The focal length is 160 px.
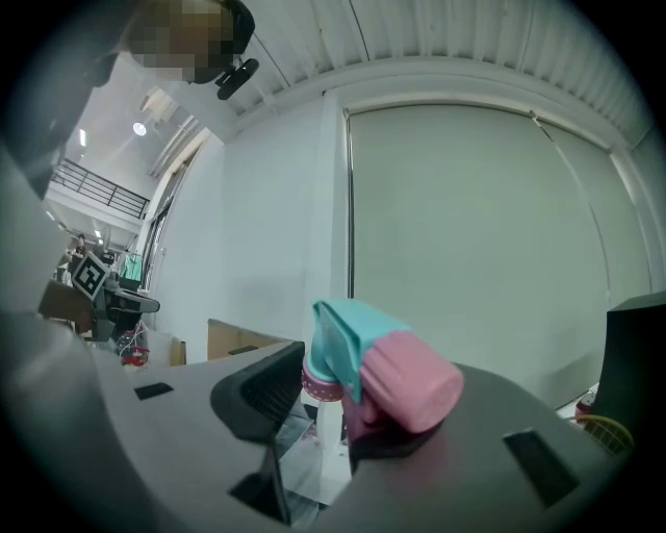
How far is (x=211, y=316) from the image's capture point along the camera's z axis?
2.332ft

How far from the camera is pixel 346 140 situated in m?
0.85

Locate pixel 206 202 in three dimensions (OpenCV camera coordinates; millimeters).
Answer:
(-1034, -493, 1047)

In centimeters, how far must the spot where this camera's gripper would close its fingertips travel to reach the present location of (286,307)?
50.6

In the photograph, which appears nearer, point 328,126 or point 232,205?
point 328,126

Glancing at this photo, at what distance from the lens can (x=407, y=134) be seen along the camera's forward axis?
76.2 cm

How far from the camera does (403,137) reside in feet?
2.51

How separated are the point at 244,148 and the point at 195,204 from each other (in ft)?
2.27

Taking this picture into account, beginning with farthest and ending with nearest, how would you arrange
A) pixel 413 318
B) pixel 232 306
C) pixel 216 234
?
pixel 216 234 → pixel 232 306 → pixel 413 318

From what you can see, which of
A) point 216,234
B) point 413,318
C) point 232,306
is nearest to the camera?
point 413,318

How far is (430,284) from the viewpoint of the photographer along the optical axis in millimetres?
571

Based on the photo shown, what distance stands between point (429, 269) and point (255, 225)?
2.726 feet

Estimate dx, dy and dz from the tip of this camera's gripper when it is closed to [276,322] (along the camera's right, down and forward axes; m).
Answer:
(-0.210, 0.180, 0.464)

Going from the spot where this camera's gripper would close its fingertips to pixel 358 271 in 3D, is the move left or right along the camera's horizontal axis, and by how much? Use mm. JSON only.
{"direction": "right", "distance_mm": 123}

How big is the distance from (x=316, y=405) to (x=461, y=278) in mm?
705

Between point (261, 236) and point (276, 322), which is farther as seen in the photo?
point (261, 236)

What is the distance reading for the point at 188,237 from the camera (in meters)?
1.03

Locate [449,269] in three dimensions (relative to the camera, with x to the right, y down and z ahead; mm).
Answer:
(477, 28, 556)

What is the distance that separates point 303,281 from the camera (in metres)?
0.57

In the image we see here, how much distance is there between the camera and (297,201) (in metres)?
0.68

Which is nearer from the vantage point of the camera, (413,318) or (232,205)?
(413,318)

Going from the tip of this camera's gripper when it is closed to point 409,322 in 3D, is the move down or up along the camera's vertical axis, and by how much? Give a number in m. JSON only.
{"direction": "down", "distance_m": 0.186}

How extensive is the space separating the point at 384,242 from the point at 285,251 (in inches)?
16.90

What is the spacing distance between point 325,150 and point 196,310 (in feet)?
3.90

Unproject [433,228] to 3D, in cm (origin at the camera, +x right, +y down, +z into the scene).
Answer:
(44.2, -14.8, 61.1)

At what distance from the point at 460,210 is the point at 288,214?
785 mm

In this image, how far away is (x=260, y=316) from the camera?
60.2 centimetres
